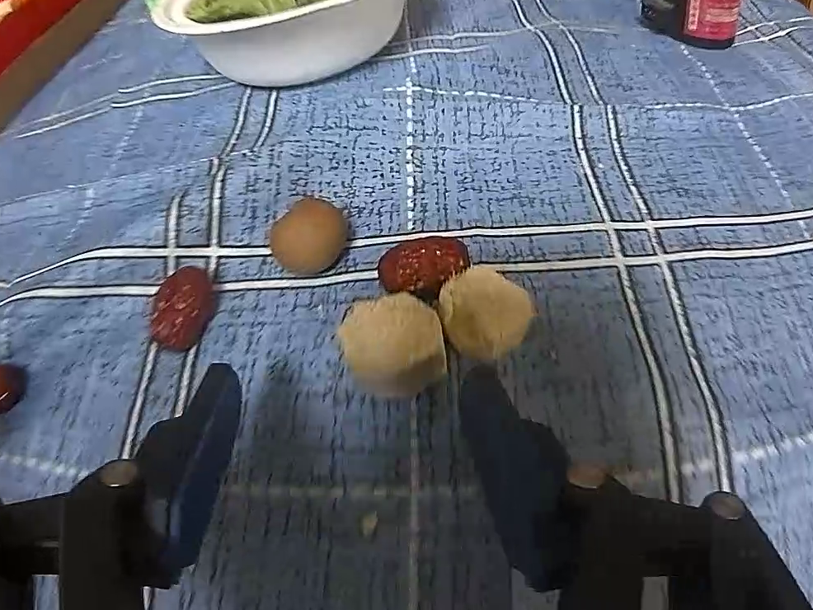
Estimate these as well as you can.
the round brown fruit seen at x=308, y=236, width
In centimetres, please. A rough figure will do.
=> 3 centimetres
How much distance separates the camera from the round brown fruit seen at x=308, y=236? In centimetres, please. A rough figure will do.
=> 16 centimetres
